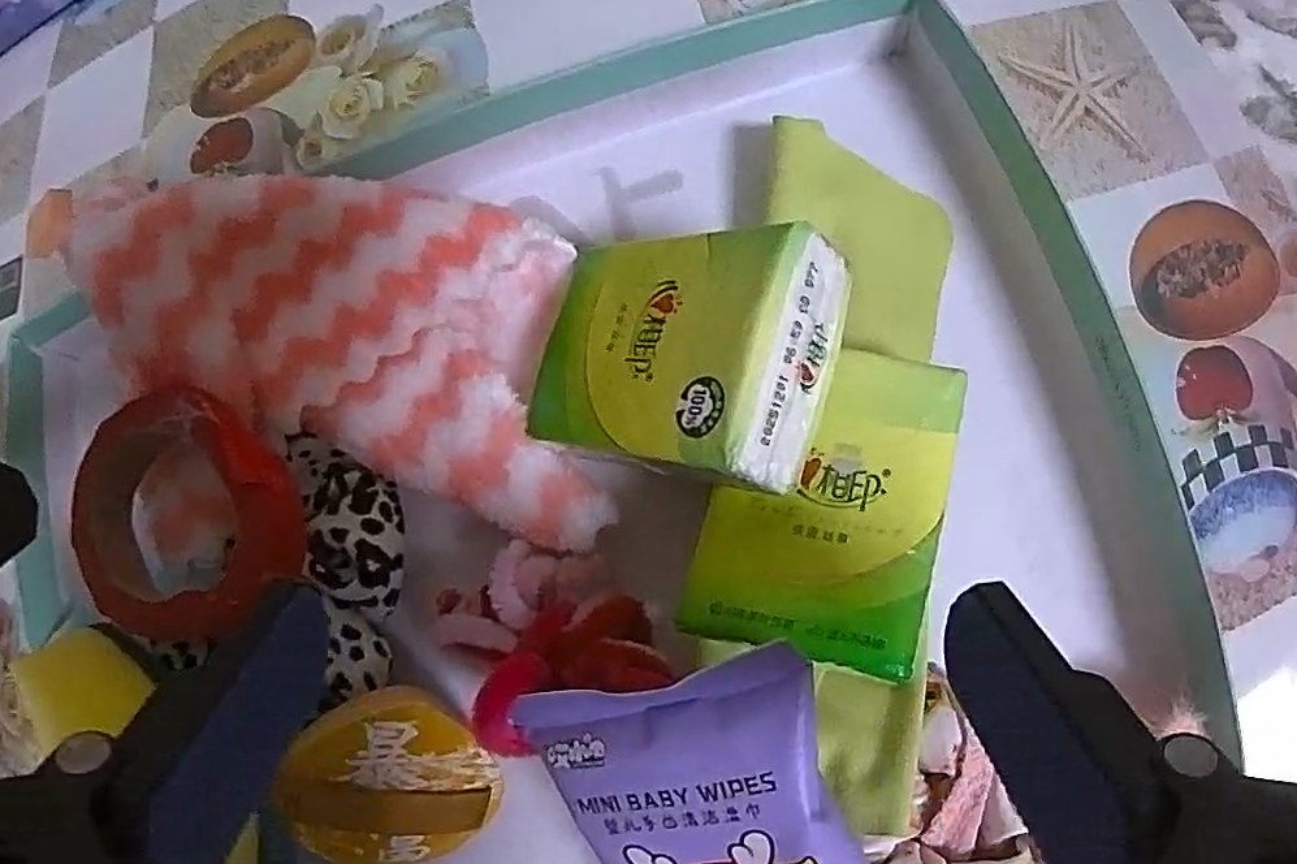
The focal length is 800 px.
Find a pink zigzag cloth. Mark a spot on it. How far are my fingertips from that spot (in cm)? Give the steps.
Where the fingertips would meet: pixel (634, 576), depth ≈ 12.9 cm
Pink zigzag cloth: pixel (357, 312), depth ≈ 16.9 cm
Forward = object depth - fingertip depth = 16.9 - 12.9 = 4.0 cm
Right of the fingertips ≈ -6.1 cm
Down from the fingertips ≈ -4.6 cm
Total distance = sqrt(forward^2 + right^2 + down^2) = sqrt(4.0^2 + (-6.1)^2 + (-4.6)^2) = 8.6 cm
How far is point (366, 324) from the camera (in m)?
0.170
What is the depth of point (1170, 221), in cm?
18.3
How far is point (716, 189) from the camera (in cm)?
20.3
